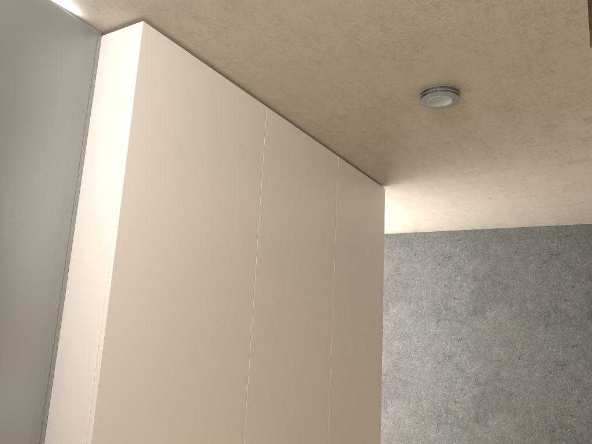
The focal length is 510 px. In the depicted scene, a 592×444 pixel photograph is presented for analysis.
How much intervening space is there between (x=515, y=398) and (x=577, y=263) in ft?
4.48

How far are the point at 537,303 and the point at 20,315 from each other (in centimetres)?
450

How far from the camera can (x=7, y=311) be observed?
5.10ft

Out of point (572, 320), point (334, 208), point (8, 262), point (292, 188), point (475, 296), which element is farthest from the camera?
point (475, 296)

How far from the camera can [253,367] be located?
7.55ft

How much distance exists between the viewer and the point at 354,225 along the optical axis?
131 inches

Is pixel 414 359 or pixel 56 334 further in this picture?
pixel 414 359

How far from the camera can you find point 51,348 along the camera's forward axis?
1707 millimetres

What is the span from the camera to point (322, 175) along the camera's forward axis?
2.99 metres

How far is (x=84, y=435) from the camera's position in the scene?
1582mm

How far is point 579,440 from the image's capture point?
14.5 ft

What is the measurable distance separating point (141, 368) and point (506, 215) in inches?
148

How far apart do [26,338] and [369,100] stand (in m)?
1.73

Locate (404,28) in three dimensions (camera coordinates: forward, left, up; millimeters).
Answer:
(1837, -388, 695)

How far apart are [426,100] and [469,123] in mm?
435

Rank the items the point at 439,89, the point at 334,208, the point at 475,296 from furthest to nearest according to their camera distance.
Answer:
the point at 475,296, the point at 334,208, the point at 439,89

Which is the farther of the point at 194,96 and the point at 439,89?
the point at 439,89

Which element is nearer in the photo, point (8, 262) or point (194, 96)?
point (8, 262)

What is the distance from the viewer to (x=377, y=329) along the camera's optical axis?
356cm

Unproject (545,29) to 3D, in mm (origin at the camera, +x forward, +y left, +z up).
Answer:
(1800, -876, 677)

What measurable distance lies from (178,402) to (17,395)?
0.55 m

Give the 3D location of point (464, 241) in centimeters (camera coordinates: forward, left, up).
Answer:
(526, -173, -20)

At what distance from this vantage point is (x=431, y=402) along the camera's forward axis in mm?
5110
